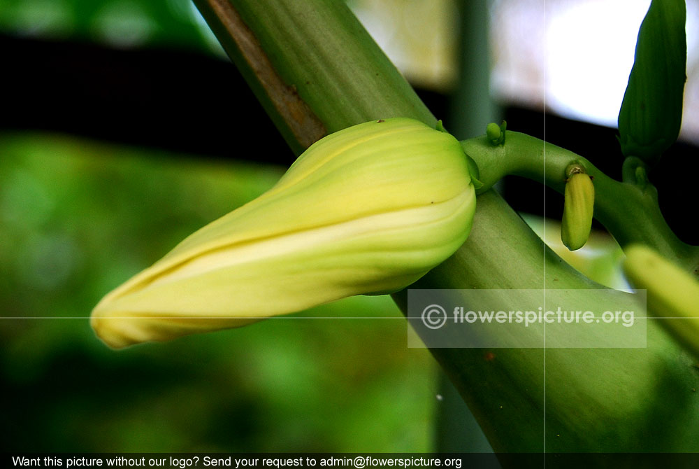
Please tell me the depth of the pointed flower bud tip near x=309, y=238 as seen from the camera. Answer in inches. 5 in
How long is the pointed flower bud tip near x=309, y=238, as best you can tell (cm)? 5 cm
